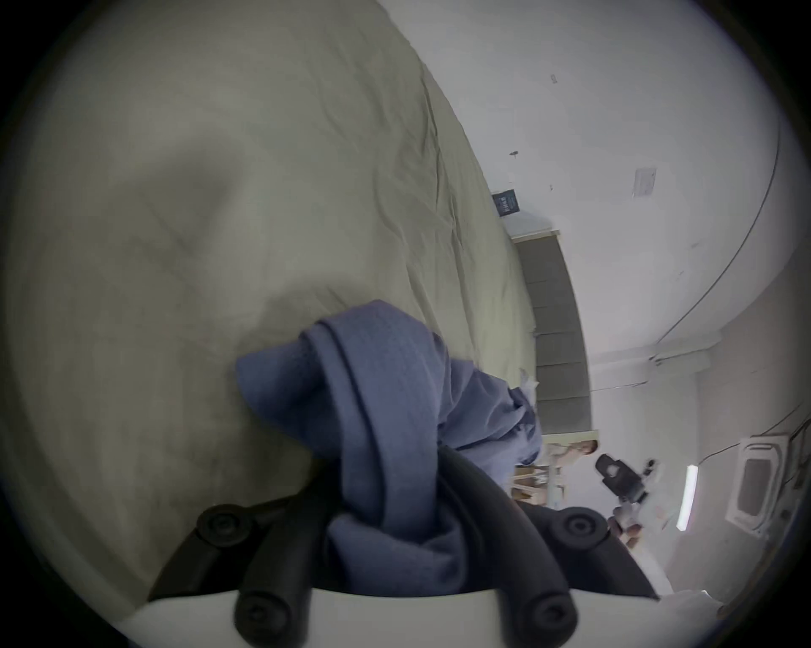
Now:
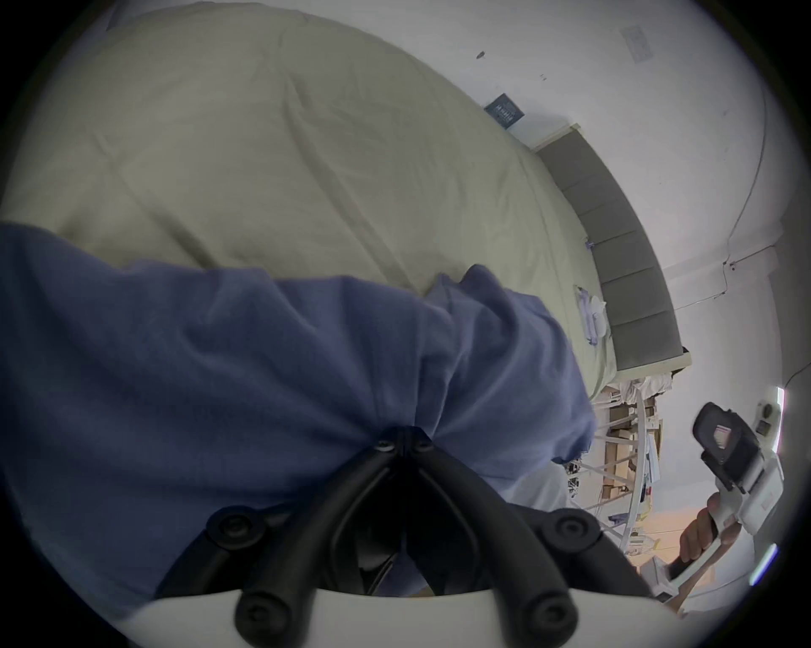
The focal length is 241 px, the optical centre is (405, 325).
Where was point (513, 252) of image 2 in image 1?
[501, 353]
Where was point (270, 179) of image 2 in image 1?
[458, 325]
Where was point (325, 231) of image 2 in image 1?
[468, 357]
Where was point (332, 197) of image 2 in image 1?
[469, 336]
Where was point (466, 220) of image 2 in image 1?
[491, 339]
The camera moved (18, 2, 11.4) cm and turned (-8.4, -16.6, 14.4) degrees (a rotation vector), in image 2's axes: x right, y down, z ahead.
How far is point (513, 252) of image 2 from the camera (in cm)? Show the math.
Match in image 1: (501, 353)
Lens distortion: too large to triangulate
Depth by eye ≈ 26.6 cm
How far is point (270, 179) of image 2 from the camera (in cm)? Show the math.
Match in image 1: (458, 325)
Lens distortion: too large to triangulate
Depth by eye ≈ 9.6 cm
